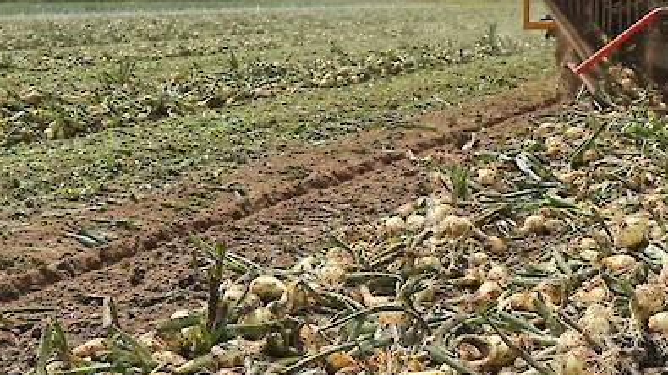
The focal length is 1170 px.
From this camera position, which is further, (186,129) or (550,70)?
(550,70)

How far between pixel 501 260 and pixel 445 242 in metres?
0.26

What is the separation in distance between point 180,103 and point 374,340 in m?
6.51

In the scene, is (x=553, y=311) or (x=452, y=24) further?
(x=452, y=24)

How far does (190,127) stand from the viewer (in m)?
8.75

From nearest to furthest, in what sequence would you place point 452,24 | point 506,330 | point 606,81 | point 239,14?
1. point 506,330
2. point 606,81
3. point 452,24
4. point 239,14

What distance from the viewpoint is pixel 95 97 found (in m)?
10.2

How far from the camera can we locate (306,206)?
6.34 meters

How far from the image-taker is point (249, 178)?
276 inches

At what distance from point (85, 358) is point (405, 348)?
0.99 meters

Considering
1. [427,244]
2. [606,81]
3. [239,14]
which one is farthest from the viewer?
[239,14]

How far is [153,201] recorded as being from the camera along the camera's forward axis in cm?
645

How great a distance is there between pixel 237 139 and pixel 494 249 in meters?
3.49

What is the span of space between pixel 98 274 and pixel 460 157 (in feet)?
9.01

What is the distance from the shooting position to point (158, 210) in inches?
247

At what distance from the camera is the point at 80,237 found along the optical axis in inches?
225

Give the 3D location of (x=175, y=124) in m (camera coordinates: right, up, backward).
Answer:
(-1.17, 0.48, -9.00)

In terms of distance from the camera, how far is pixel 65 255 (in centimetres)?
552

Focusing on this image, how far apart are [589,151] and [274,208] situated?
181 centimetres

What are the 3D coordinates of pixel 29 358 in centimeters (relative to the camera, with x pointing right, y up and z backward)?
(-101, -57, -421)

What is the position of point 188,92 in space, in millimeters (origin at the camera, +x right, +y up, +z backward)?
(-1279, 859, -10719)

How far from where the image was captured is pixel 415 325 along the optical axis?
3.93 meters

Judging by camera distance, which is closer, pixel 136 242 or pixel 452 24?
pixel 136 242
